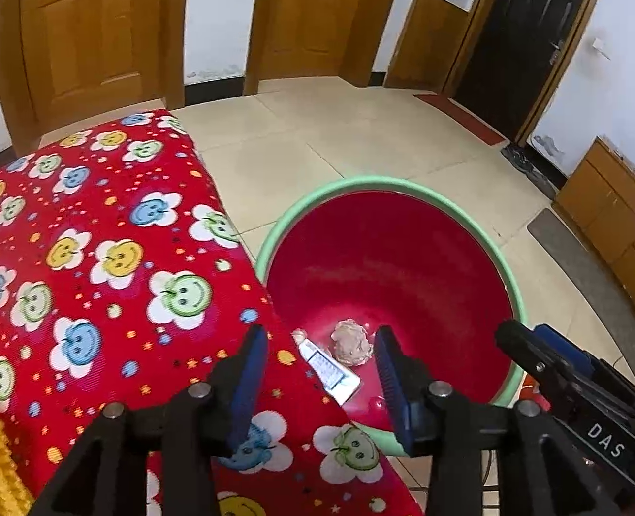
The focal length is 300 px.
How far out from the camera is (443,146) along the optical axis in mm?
1610

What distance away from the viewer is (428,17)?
5.390ft

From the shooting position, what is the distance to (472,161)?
5.231 ft

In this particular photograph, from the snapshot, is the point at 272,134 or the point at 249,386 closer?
the point at 249,386

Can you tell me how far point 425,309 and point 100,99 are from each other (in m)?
1.800

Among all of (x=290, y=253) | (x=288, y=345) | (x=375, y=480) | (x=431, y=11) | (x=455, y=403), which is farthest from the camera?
(x=431, y=11)

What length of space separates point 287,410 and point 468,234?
247 mm

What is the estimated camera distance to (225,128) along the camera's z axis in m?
1.294

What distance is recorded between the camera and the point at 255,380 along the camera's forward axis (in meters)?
0.093

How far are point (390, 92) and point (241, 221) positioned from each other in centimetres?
176.9

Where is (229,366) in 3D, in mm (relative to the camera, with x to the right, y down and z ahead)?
(-28, 34, 87)

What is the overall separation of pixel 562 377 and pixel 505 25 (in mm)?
2890

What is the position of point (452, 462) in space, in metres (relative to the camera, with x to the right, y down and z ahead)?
(0.028, 0.044, 0.049)

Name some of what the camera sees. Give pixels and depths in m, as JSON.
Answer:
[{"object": "crumpled paper ball", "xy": [351, 342], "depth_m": 0.403}]

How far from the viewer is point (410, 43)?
181.3 cm

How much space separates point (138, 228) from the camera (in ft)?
0.583

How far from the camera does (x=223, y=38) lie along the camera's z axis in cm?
117.9

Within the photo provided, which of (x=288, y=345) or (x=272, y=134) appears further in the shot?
(x=272, y=134)
